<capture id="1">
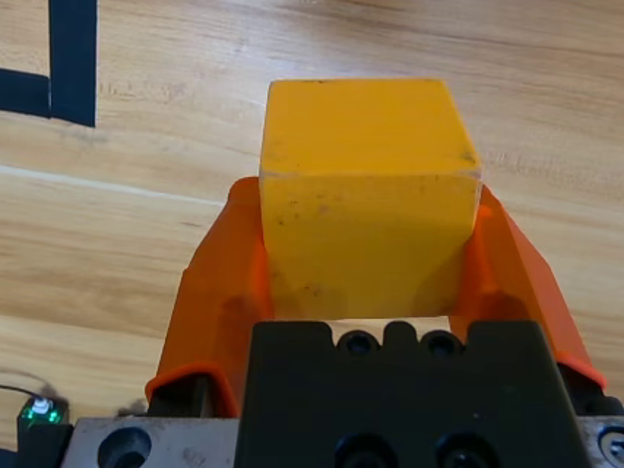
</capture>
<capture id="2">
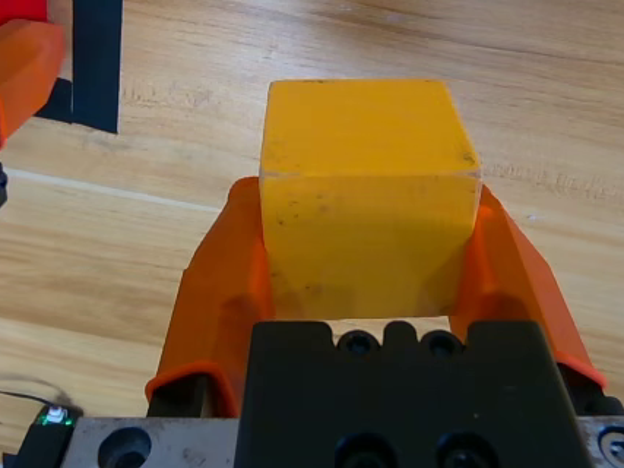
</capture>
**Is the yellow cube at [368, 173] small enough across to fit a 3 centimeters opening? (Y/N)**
N

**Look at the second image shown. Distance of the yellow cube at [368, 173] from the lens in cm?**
10.9 centimeters, roughly.

